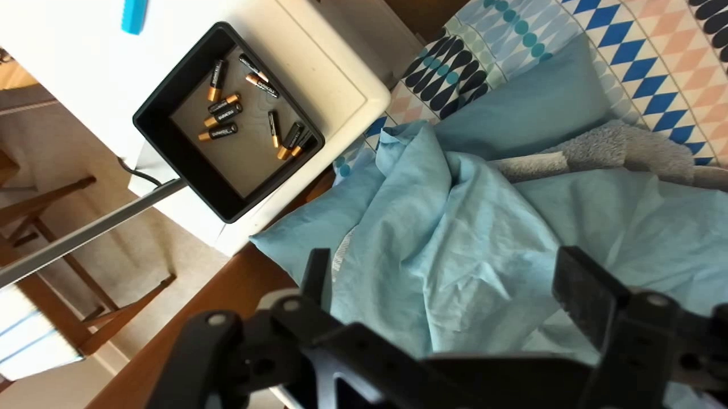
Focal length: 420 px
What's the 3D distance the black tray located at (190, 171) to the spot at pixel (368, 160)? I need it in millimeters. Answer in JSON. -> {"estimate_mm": 226}
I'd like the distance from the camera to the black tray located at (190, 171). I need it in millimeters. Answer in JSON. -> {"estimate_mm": 531}
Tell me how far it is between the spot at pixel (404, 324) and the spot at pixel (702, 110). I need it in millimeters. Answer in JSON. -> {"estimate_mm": 418}
